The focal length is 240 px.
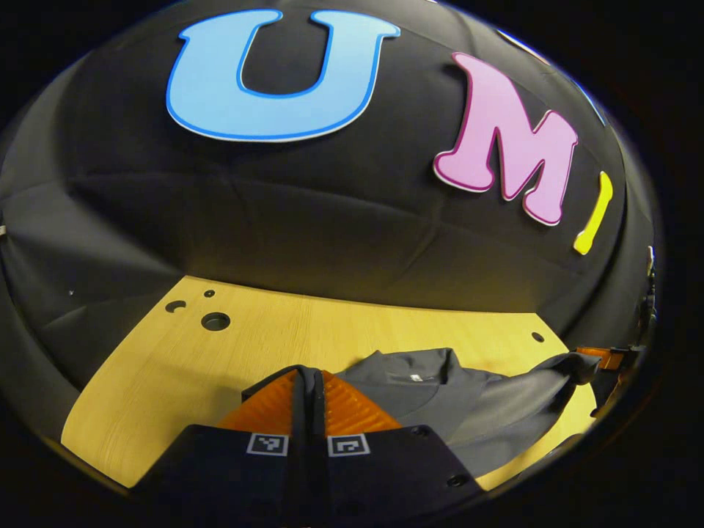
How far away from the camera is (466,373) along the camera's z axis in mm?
342

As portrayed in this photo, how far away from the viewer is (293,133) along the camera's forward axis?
0.25 meters

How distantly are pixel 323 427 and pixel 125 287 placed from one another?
0.56 metres

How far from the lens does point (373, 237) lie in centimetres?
38.0

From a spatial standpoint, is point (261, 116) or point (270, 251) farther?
point (270, 251)

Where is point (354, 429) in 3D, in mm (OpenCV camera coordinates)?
(5, 76, 74)

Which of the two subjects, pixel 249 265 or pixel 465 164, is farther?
pixel 249 265

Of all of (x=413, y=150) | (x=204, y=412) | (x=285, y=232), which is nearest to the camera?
(x=204, y=412)

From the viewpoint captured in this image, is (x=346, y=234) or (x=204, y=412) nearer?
(x=204, y=412)

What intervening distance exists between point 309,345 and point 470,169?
41.2cm

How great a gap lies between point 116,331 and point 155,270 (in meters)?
0.20

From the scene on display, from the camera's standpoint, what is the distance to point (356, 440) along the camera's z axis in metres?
0.06

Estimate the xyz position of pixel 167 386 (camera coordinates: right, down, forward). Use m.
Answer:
(-0.238, 0.191, 0.200)

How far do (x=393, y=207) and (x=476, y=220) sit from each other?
15.9cm

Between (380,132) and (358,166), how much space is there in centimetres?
6.4

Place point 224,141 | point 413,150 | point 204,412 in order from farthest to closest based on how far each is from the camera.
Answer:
point 413,150
point 224,141
point 204,412

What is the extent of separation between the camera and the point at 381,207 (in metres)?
0.34

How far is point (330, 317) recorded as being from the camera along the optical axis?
44.6 centimetres

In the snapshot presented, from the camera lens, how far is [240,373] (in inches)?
10.68

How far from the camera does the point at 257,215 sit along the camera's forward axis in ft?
1.08

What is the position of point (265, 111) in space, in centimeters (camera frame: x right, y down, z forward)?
(-9.5, -21.7, 21.8)

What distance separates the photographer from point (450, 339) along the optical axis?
1.480 feet

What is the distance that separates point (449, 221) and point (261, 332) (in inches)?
15.15
